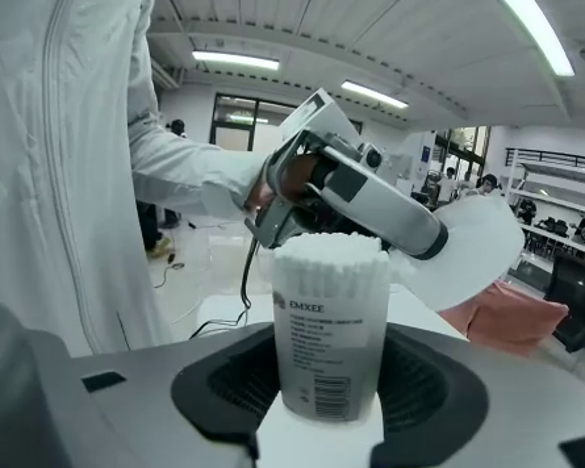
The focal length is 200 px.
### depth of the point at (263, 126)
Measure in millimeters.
4515 millimeters

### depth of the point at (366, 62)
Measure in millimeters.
2262 millimeters

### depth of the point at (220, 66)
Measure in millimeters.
3336 millimeters

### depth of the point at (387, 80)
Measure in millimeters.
2424 millimeters

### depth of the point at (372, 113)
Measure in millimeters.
4383 millimeters

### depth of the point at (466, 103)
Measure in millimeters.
2379 millimeters

